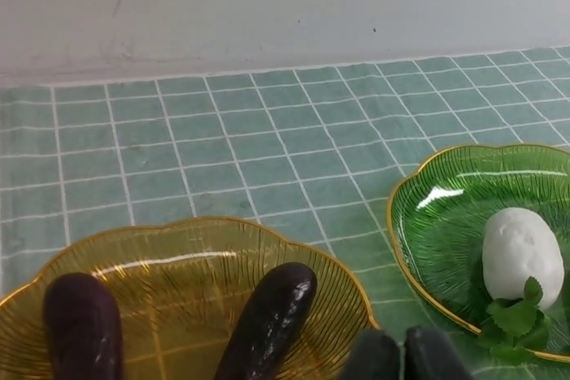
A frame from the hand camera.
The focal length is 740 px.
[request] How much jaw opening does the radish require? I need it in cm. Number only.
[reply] 5.3
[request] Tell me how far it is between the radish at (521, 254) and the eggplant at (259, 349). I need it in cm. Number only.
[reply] 19.1
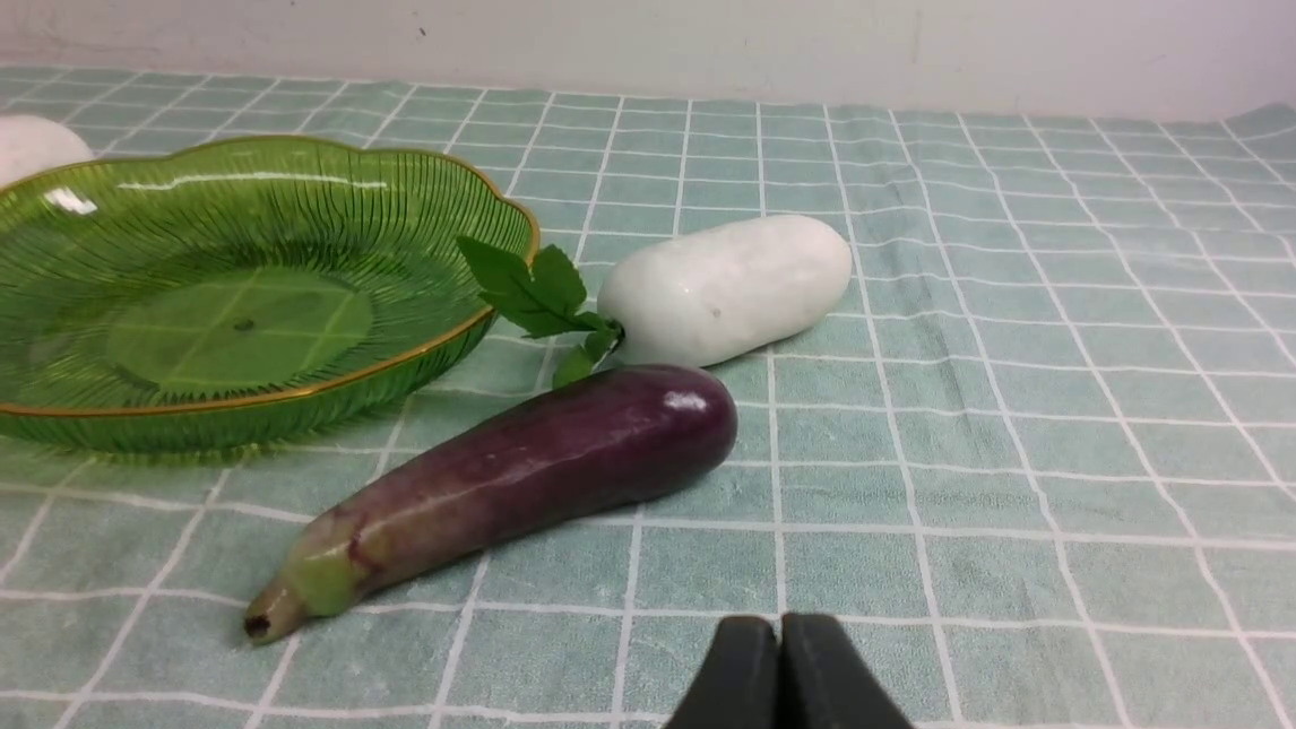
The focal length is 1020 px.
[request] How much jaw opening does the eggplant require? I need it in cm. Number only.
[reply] 3.7
